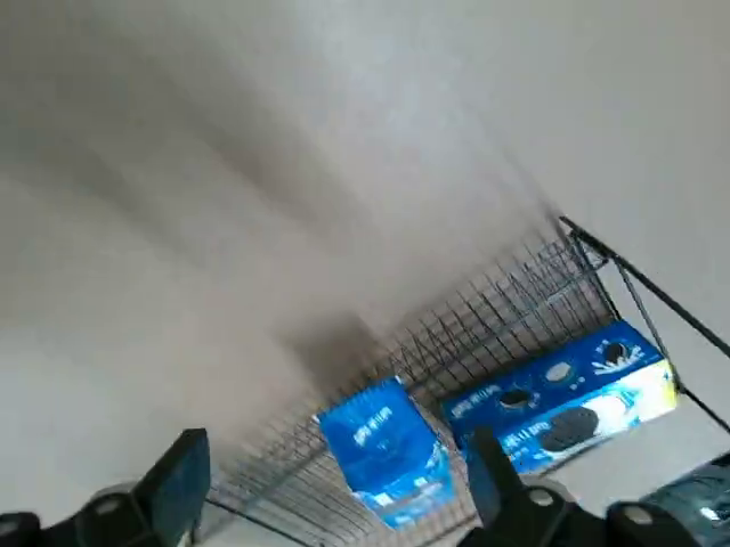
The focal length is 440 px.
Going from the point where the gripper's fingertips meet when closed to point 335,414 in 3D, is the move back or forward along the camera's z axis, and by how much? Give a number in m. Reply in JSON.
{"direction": "forward", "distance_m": 0.121}

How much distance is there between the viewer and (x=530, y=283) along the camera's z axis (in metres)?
0.354

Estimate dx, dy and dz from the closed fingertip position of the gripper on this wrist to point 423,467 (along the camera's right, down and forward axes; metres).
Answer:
(0.042, 0.057, 0.099)

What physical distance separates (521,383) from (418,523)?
0.234 meters

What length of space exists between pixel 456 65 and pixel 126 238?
237 mm

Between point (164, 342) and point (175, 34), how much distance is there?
0.209 m

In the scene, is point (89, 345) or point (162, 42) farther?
point (89, 345)

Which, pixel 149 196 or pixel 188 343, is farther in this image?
pixel 188 343

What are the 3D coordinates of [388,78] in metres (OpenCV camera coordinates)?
(0.013, -0.119, 0.264)

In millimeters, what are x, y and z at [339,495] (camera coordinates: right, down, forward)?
(-28, 223, 445)

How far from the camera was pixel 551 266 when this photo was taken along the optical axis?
349 mm

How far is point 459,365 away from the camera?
15.12 inches

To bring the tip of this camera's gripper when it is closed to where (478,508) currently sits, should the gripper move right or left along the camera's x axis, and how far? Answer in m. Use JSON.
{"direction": "right", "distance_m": 0.040}

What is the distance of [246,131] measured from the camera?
26.7cm

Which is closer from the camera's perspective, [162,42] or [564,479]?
[162,42]

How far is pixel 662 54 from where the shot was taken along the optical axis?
11.07 inches

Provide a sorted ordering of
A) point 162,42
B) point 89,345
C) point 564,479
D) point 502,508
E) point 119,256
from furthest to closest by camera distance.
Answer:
point 564,479 > point 89,345 > point 119,256 > point 162,42 > point 502,508

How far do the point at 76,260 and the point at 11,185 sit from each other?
0.184ft

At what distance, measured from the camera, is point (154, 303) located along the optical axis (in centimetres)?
31.3

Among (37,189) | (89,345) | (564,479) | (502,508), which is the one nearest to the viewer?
(502,508)

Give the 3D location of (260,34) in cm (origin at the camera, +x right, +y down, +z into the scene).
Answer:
(-5.9, -13.4, 24.3)

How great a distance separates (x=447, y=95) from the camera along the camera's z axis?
0.899ft

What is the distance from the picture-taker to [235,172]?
0.278m

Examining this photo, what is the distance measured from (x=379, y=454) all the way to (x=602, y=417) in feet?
0.659

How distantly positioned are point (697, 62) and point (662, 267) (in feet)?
0.520

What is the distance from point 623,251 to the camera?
0.353m

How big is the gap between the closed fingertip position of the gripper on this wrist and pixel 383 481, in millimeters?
117
